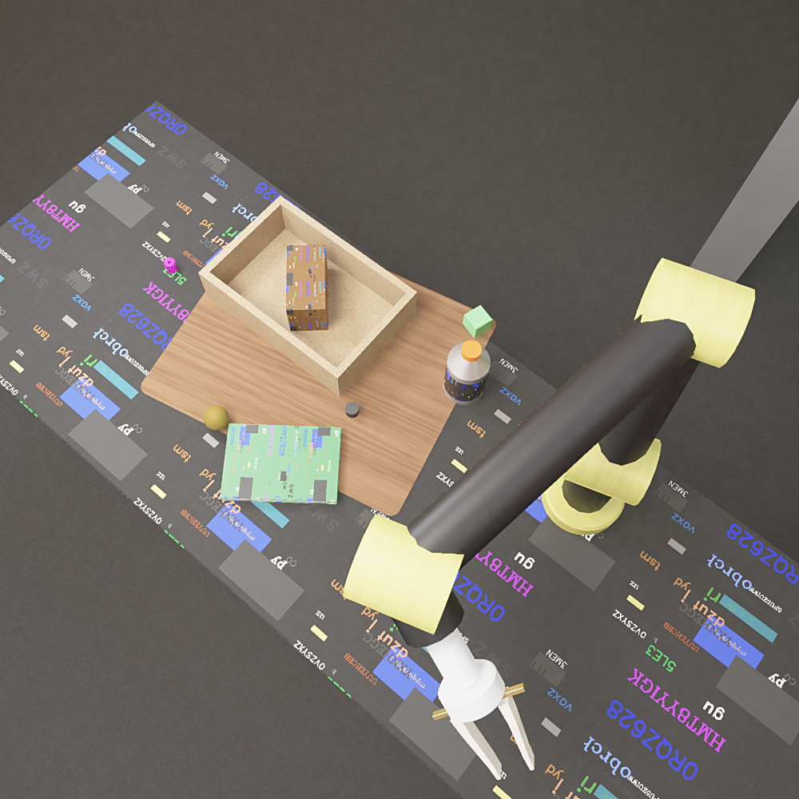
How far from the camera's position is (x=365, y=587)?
2.727 ft

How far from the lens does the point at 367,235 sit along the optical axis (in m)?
2.479

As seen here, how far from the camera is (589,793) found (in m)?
1.109

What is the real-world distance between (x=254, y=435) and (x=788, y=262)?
1.907 m

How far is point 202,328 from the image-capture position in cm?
137.5

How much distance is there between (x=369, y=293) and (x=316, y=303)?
0.128 meters

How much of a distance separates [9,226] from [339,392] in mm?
681

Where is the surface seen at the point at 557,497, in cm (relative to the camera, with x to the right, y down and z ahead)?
(24.1, 14.9, 123.6)

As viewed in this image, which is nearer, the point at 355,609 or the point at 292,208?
the point at 355,609

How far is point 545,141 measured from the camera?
2633mm

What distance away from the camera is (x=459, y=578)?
1.220 metres

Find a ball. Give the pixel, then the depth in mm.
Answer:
[216, 417], 1271 mm

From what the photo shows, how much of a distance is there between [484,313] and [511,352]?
0.990 meters

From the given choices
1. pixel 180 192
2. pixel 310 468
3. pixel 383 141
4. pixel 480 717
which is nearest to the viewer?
pixel 480 717

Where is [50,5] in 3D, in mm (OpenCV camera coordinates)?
(-1214, -1370, 2822)

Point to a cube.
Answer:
(477,321)

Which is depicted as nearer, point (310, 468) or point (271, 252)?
point (310, 468)

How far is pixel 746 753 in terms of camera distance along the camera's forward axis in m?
1.133

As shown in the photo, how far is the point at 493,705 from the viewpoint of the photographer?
34.58 inches
